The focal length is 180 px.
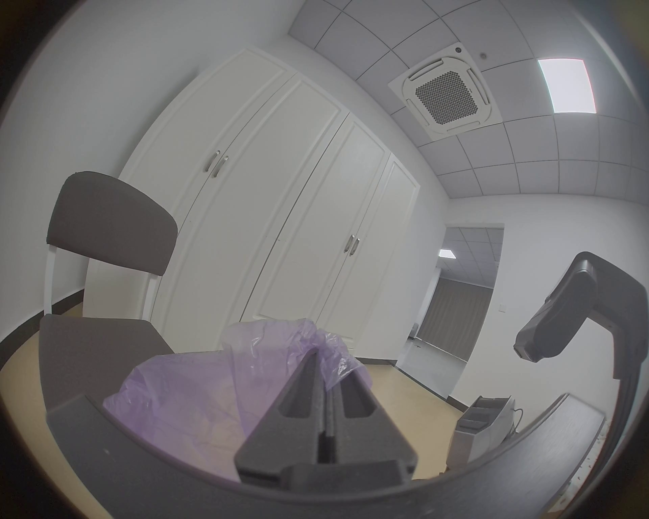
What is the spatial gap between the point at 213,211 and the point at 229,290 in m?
0.356

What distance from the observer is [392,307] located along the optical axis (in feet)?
6.911

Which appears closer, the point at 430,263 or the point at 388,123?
the point at 388,123

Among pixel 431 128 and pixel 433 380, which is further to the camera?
pixel 433 380

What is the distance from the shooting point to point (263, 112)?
666mm

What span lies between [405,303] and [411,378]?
3.591 feet

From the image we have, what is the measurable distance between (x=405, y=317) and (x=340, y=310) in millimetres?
1717

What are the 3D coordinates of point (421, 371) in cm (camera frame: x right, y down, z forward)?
(167.4, 190.6, 245.6)

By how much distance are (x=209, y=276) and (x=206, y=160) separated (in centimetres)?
50.1

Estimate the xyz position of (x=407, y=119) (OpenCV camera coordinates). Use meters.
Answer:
(1.035, -1.748, 1.661)

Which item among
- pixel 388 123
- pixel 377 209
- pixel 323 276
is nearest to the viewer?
pixel 323 276

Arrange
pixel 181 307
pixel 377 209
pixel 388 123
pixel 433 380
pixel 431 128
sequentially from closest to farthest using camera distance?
pixel 181 307 → pixel 377 209 → pixel 431 128 → pixel 388 123 → pixel 433 380

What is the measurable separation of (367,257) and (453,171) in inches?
89.81

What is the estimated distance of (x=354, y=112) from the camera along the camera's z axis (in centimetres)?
146.3

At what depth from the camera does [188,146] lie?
54.6 cm

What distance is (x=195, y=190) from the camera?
1.970 ft

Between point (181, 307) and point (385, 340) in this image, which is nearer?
point (181, 307)

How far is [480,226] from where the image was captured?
2056 millimetres

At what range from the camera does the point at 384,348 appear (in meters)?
2.172

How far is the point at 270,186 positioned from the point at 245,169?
13.6cm

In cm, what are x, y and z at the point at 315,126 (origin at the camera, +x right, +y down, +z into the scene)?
(-4.6, -72.2, 79.7)

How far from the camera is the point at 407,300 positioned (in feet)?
7.378

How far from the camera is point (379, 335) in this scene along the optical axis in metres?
2.066
